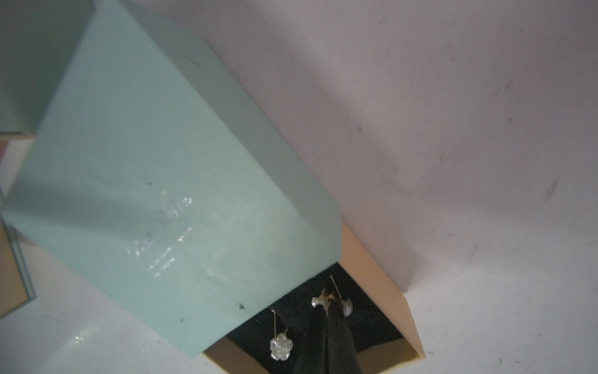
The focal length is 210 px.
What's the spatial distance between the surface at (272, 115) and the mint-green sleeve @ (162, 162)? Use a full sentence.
Measured point to point, the surface at (272, 115) and the mint-green sleeve @ (162, 162) are 2 in apart.
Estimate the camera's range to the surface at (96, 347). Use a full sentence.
The surface at (96, 347) is at a depth of 7 in.
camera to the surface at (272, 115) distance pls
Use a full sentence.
In this image, the depth of the surface at (272, 115) is roughly 4 in.
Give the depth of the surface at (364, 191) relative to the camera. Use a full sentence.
In this image, the depth of the surface at (364, 191) is roughly 4 in.
